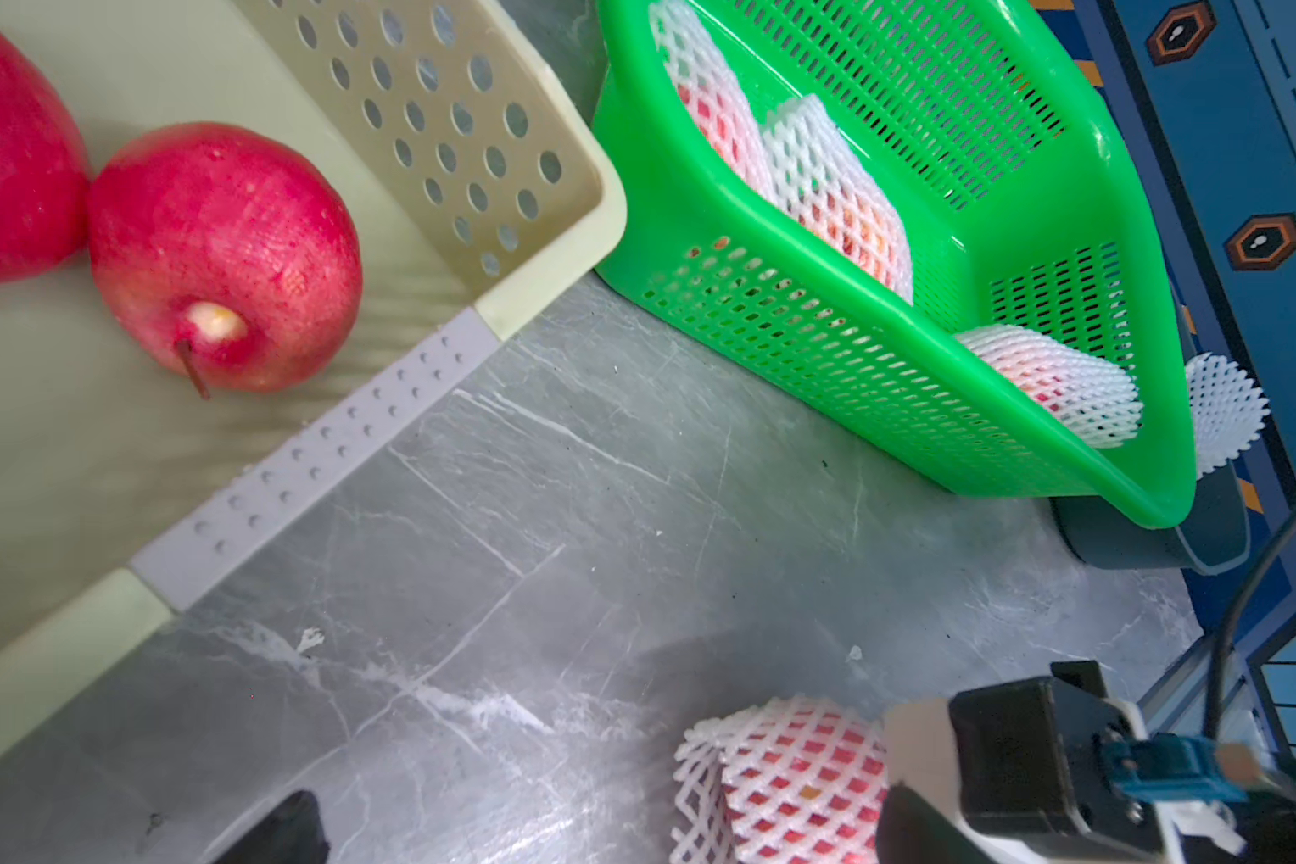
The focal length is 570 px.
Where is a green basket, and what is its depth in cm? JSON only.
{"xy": [975, 123], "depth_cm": 36.4}
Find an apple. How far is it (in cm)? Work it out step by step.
Location: (223, 233)
Endpoints: (138, 342), (313, 167)
Apparent span = √((313 - 138)² + (342 - 167)²) = 247 px
True span ≈ 5.9 cm
Distance = focal length · true span / apparent span = 570 · 5.9 / 247 = 13.6 cm
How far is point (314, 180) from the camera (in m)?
0.143
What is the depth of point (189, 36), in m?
0.187
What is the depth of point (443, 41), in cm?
16.1
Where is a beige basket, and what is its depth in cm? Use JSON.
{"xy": [14, 455], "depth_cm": 14.6}
